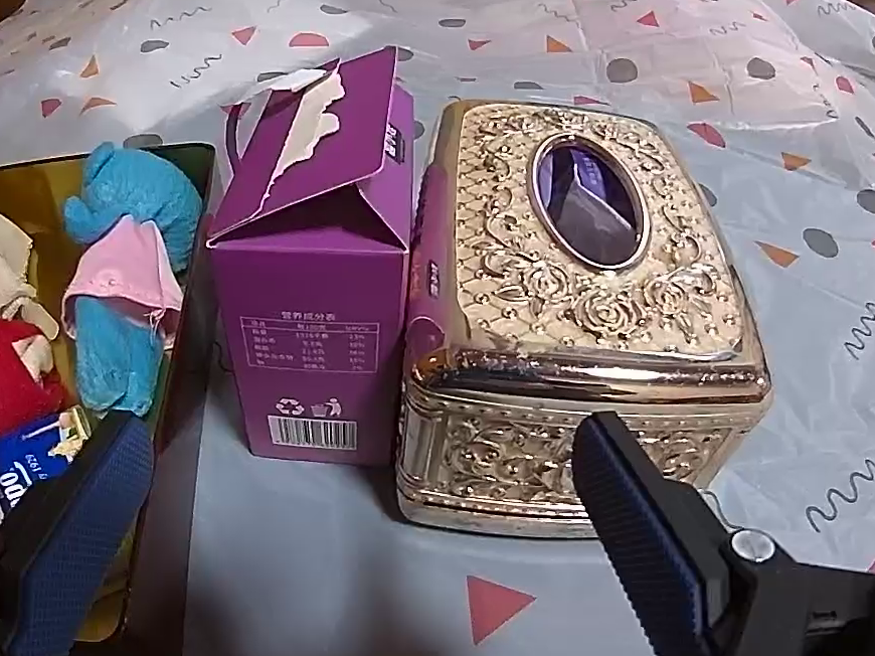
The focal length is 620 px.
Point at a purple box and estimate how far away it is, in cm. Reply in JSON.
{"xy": [310, 255], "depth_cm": 17.7}
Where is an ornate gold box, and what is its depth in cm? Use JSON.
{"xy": [572, 283], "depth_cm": 18.4}
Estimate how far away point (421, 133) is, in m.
0.461
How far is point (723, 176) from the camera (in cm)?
41.1
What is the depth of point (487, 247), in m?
0.199
